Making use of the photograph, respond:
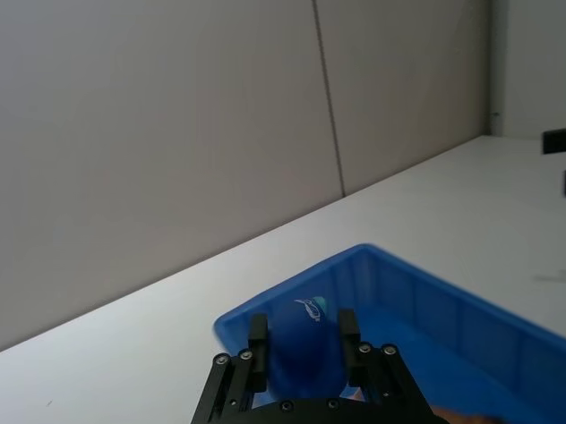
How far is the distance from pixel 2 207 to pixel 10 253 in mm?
55

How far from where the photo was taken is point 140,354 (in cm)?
37.3

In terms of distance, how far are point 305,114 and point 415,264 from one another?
0.945 ft

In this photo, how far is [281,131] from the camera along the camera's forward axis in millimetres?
554

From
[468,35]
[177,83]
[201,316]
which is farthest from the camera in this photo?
[468,35]

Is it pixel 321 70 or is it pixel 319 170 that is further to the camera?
pixel 319 170

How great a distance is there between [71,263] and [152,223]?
0.108 m

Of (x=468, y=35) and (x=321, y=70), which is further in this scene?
(x=468, y=35)

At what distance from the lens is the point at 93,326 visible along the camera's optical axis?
0.426m

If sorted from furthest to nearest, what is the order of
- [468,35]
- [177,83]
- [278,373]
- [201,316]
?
[468,35] → [177,83] → [201,316] → [278,373]

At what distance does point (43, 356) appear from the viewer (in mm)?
392

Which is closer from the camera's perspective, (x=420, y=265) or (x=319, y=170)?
(x=420, y=265)

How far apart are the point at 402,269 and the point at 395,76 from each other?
45.4cm

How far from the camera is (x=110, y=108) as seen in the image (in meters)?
0.419

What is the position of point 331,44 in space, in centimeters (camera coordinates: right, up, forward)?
(7.8, 27.0, 56.0)

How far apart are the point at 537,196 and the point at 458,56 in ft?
1.129

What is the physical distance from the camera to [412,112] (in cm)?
68.7

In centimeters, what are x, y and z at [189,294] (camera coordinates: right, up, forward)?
(-12.0, -10.6, 45.5)

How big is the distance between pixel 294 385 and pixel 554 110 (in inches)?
30.96

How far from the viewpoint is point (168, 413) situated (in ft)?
0.999

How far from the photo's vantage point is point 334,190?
0.639 m

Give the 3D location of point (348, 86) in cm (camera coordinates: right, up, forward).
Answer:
(11.2, 21.5, 59.8)

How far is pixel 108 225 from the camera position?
1.475 feet
